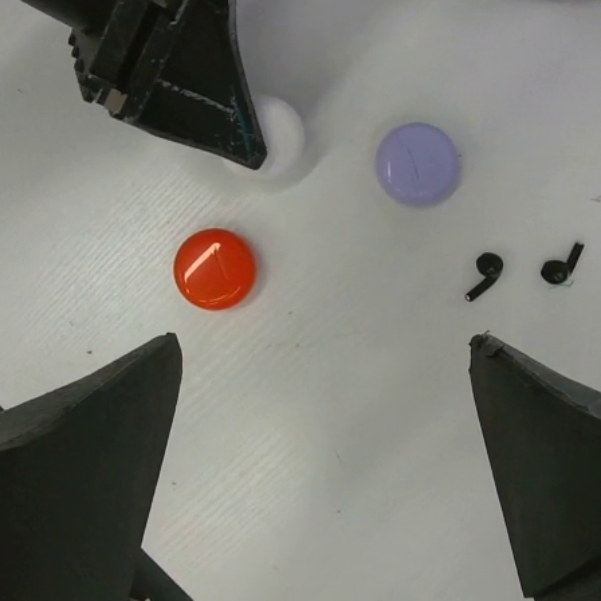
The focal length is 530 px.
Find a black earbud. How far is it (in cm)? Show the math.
Pixel: (490, 264)
Endpoints: (480, 294), (493, 254)
Span in the image = sqrt((493 - 480)^2 + (294 - 254)^2) = 42 px
True span: about 2.5 cm
Distance = focal length * true span / span in the image = 530 * 2.5 / 42 = 31.5 cm
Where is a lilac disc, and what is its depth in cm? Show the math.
Pixel: (416, 157)
Endpoints: (376, 165), (459, 165)
Span in the image = 459 - 376 = 83 px
True span: about 4.9 cm
Distance = focal length * true span / span in the image = 530 * 4.9 / 83 = 31.3 cm
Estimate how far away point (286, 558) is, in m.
0.33
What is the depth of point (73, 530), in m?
0.09
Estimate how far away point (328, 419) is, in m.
0.33
